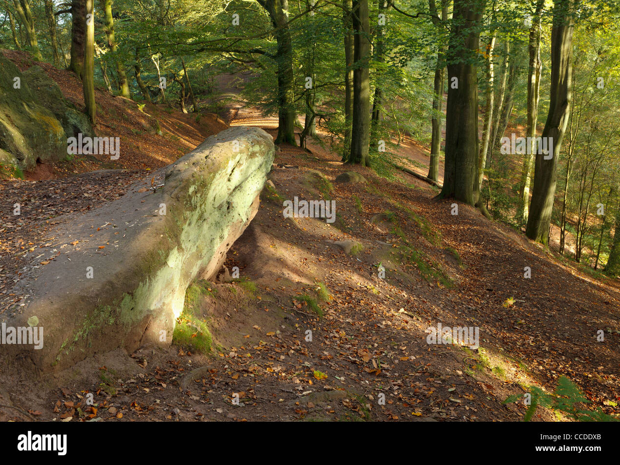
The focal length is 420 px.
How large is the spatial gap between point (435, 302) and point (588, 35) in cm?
1343

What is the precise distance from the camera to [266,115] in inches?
799

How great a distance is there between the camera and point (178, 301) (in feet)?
20.1

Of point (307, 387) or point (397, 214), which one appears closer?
point (307, 387)

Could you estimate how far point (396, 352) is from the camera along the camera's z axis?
6971mm

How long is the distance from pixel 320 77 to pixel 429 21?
18.1 feet

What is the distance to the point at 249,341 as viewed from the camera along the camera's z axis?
650cm

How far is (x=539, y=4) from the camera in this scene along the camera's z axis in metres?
11.6

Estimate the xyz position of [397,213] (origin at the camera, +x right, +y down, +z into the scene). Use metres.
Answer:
(2.79, -0.61, 13.51)

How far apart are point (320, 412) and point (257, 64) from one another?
19312mm

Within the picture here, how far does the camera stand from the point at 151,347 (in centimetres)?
538

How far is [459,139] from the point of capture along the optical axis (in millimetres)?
14963

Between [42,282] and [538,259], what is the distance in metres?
12.7

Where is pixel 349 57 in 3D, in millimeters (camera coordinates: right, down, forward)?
(1688, -7499, 18143)

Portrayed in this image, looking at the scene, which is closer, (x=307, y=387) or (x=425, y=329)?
(x=307, y=387)

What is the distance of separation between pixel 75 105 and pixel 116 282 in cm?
1113

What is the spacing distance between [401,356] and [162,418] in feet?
13.0

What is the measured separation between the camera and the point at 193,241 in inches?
257

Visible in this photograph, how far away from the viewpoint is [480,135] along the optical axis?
31742 mm

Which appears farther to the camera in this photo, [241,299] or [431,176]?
[431,176]

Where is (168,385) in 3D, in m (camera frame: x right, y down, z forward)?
(-1.63, 1.76, 4.86)

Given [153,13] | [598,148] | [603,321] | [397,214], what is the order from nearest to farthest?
1. [603,321]
2. [397,214]
3. [598,148]
4. [153,13]

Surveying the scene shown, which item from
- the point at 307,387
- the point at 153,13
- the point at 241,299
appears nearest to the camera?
the point at 307,387
